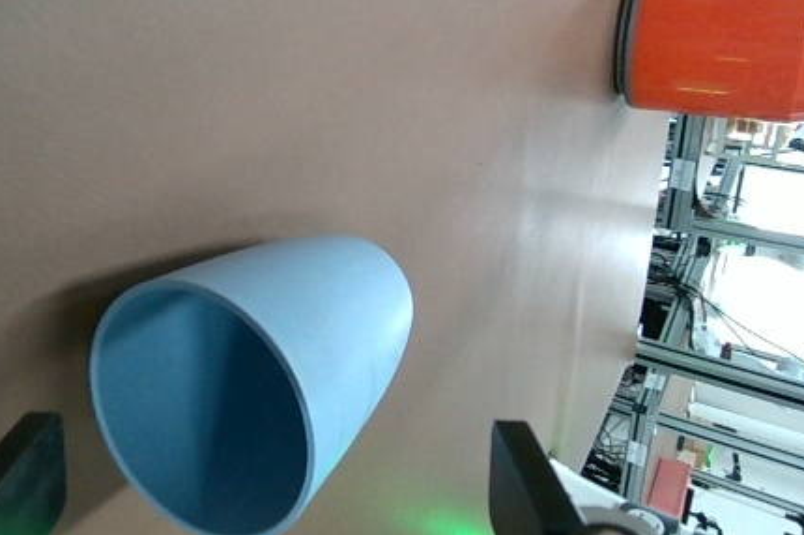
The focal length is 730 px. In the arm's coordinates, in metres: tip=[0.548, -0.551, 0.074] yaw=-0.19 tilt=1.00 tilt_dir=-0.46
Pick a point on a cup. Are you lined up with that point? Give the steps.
Cup: at (300, 347)
Where the gripper would land, going straight down: (53, 360)
Offset right in the image ≈ 0.026 m
Offset up in the image ≈ 0.013 m
Image right, in the arm's axes = (cos(yaw), sin(yaw)) = (cos(-0.19), sin(-0.19)) = (0.982, -0.189)
Image up, in the arm's axes = (-sin(yaw), cos(yaw)) = (0.189, 0.982)
Move = offset right × image right + offset up × image up = 0.026 × (0.982, -0.189) + 0.013 × (0.189, 0.982) = (0.028, 0.008) m
New position = tip + move = (0.548, -0.551) + (0.028, 0.008) = (0.576, -0.543) m
Length of the move = √(0.028² + 0.008²) = 0.029 m
Lined up (within 0.02 m)? 0.029 ≥ 0.02, so no
